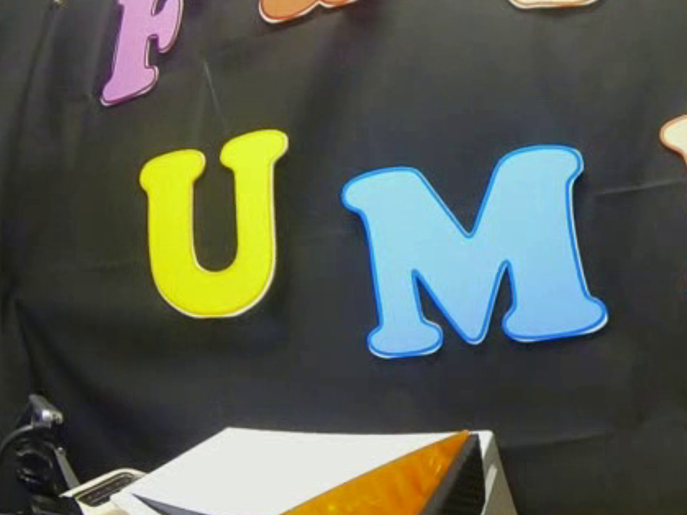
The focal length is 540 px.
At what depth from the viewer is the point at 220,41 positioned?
88.3cm

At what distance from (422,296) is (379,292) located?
0.202 feet

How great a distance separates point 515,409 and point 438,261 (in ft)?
0.832

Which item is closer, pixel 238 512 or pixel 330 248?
pixel 238 512

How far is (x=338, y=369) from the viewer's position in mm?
772

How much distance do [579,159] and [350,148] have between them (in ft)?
1.108

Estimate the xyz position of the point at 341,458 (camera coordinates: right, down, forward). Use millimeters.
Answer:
(-25, 264, 594)

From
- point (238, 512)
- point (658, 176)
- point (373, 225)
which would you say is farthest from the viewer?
point (373, 225)

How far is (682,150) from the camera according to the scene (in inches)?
23.06

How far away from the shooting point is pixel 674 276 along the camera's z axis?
58.9cm

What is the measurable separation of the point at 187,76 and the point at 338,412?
688mm

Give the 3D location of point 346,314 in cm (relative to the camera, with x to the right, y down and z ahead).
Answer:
(0.2, 9.1, 76.7)

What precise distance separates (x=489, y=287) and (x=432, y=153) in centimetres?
22.9

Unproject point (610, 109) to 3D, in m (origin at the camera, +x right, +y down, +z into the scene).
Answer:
(0.360, -0.239, 0.632)

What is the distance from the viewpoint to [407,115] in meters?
0.743

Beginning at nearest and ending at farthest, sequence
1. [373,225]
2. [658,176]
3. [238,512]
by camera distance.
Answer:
1. [238,512]
2. [658,176]
3. [373,225]

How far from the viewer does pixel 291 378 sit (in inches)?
31.58

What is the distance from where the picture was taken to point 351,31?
0.785 m

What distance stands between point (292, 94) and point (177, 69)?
0.286 meters

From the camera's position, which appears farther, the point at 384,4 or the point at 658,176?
the point at 384,4

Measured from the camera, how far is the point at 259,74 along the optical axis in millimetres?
842

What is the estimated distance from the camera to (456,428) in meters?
0.702
